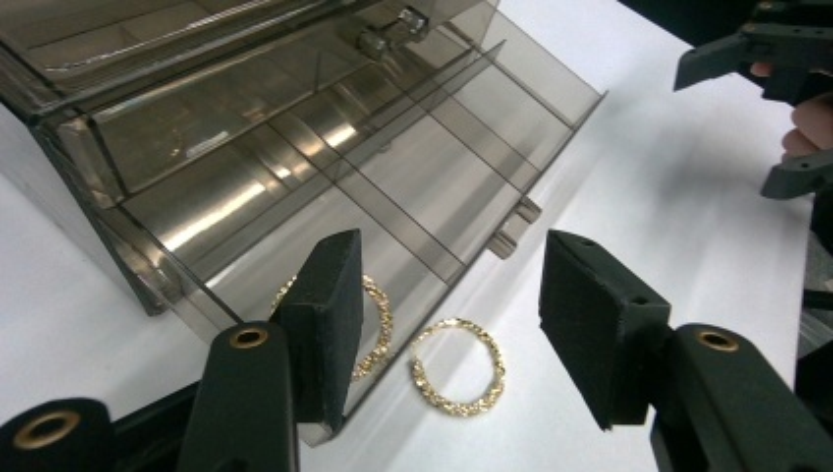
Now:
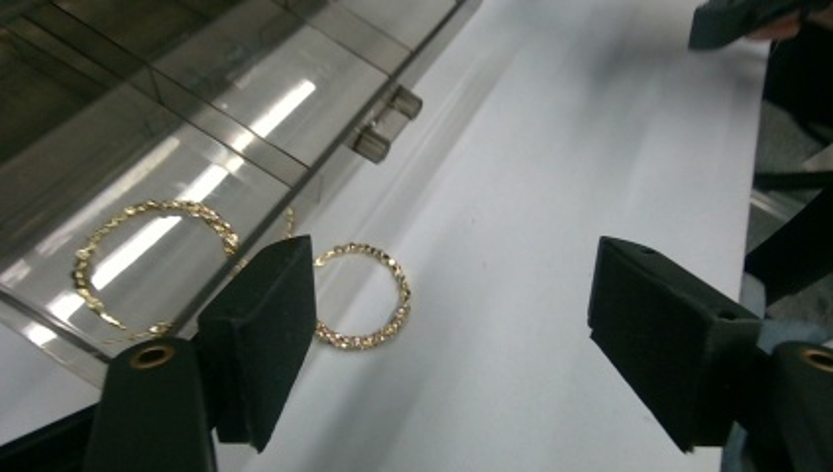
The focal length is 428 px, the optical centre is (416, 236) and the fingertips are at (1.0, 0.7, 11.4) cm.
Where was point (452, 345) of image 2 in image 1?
[537, 425]
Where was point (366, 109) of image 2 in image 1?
[504, 219]
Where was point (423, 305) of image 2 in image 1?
[515, 385]
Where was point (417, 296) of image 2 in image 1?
[511, 375]
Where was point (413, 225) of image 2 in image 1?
[508, 308]
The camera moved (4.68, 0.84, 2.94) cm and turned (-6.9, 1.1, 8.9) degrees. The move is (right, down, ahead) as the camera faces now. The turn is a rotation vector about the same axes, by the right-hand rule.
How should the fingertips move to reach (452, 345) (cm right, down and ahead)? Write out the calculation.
Same point in image 1: (537, 425)
Lens distortion: small
With the camera's turn undone = (537, 425) rotated by (6.9, -1.1, -8.9) degrees = (546, 347)
Disparity in x = 546 - 452 = 94 px
Pixels from centre = 546 - 416 = 130 px
Depth = (focal length * move right - pixels from centre * move ahead) / disparity = (428 * 4.68 - 130 * 2.94) / 94 = (2003.04 - 382.2) / 94 = 1620.84 / 94 = 17.2 cm
Right of the camera = (x - centre x) * depth / focal length = (452 - 416) * 17.2 / 428 = 1.4 cm
Down from the camera = (y - centre y) * depth / focal length = (345 - 236) * 17.2 / 428 = 4.4 cm
Offset = (right, down, depth) - fingertips = (1.4, 4.4, 17.2) - (1.0, 0.7, 11.4) = (0.4, 3.7, 5.8) cm
Would closing now pinch that exact spot? no
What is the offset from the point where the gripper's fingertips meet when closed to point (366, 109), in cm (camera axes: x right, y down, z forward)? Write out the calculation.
Same point in image 1: (504, 219)
Lens distortion: small
With the camera's turn undone = (504, 219) rotated by (6.9, -1.1, -8.9) degrees = (489, 154)
Disparity in x = 489 - 366 = 123 px
Pixels from centre = 489 - 416 = 73 px
Depth = (focal length * move right - pixels from centre * move ahead) / disparity = (428 * 4.68 - 73 * 2.94) / 123 = (2003.04 - 214.62) / 123 = 1788.42 / 123 = 14.5 cm
Right of the camera = (x - centre x) * depth / focal length = (366 - 416) * 14.5 / 428 = -1.7 cm
Down from the camera = (y - centre y) * depth / focal length = (109 - 236) * 14.5 / 428 = -4.3 cm
Offset = (right, down, depth) - fingertips = (-1.7, -4.3, 14.5) - (1.0, 0.7, 11.4) = (-2.7, -5.0, 3.1) cm
Would closing now pinch that exact spot? no
